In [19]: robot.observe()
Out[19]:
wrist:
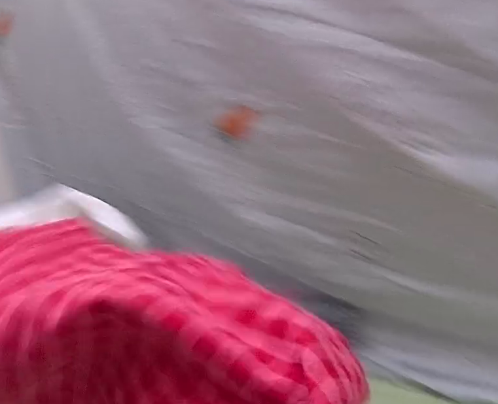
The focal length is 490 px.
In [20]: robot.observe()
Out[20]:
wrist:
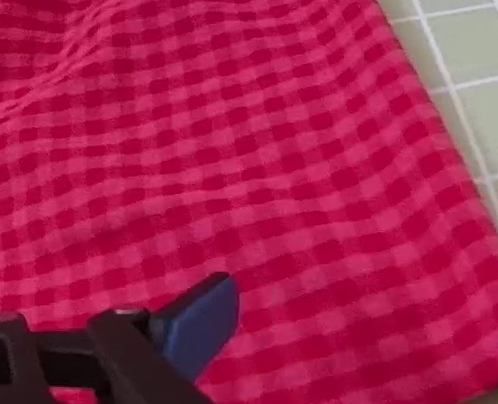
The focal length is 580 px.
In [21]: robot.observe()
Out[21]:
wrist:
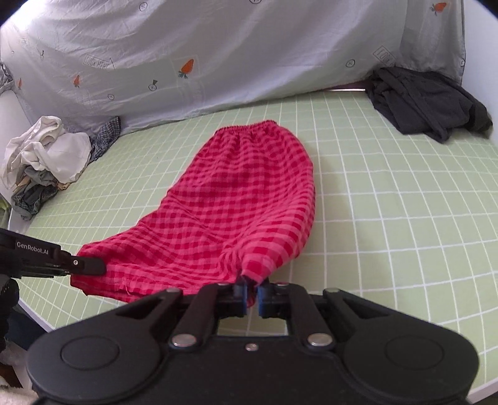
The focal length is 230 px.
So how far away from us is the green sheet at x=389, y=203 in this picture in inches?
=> 10.6in
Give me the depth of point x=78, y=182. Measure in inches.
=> 22.8in
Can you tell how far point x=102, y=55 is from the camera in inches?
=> 18.2in
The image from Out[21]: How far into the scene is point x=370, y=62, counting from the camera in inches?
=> 16.9in
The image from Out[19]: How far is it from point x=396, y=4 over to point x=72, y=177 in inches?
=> 22.5in
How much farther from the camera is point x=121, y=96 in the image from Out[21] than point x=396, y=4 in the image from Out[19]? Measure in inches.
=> 9.4in
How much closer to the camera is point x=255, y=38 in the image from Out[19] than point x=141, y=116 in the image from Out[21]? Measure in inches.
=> 8.4in
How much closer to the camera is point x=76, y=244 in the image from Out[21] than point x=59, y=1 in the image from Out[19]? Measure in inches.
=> 9.9in
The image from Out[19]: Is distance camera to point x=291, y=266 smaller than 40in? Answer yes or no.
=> yes
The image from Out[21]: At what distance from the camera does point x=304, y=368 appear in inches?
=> 1.8in
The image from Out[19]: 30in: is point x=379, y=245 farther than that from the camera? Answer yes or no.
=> no
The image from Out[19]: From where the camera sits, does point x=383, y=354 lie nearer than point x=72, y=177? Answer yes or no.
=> yes
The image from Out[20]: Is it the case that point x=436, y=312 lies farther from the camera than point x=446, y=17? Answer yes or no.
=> no
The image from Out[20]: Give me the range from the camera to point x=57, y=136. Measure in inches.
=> 9.6in
